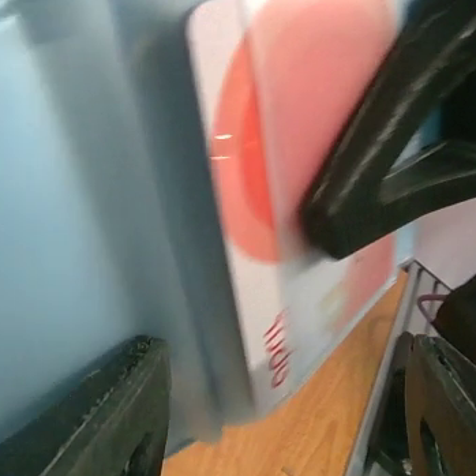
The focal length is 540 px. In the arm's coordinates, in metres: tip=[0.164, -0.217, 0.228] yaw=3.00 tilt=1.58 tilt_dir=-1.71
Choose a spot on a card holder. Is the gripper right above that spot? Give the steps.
Card holder: pixel (40, 221)
Spot straight below the gripper: (257, 397)
Gap right in the image: about -0.047 m
Gap up in the image: about -0.012 m, after correcting for the viewing angle (in raw pixels, the point is above the landing spot)
Image right, in the arm's axes = (cos(yaw), sin(yaw)) = (cos(3.00), sin(3.00)) = (-0.990, 0.141)
Image up, in the arm's axes = (-sin(yaw), cos(yaw)) = (-0.141, -0.990)
Move = gap right * image right + gap up * image up = -0.047 * (-0.990, 0.141) + (-0.012) * (-0.141, -0.990) = (0.048, 0.005) m
Goal = tip + move = (0.164, -0.217) + (0.048, 0.005) = (0.212, -0.212) m
Distance to move = sqrt(0.048^2 + 0.005^2) = 0.048 m
Lined up (within 0.02 m)? 0.048 >= 0.02, so no
